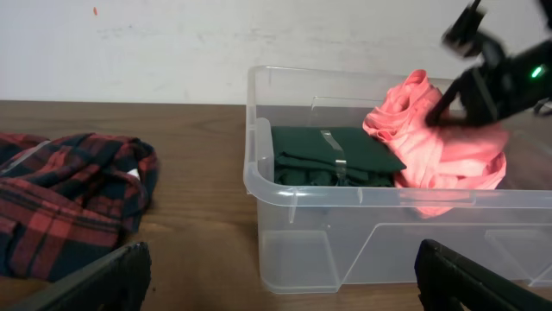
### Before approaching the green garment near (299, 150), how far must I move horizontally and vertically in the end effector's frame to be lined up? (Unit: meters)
0.026 meters to the right / 0.072 meters down.

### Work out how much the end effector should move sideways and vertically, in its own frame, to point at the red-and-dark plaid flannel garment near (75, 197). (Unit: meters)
0.204 meters to the left / 0.088 meters down.

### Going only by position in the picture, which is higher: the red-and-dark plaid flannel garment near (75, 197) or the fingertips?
The red-and-dark plaid flannel garment near (75, 197).

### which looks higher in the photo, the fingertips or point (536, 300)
The fingertips.

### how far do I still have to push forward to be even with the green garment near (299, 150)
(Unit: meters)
About 0.239 meters.

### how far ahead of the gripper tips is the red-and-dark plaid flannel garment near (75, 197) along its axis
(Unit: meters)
About 0.161 meters.

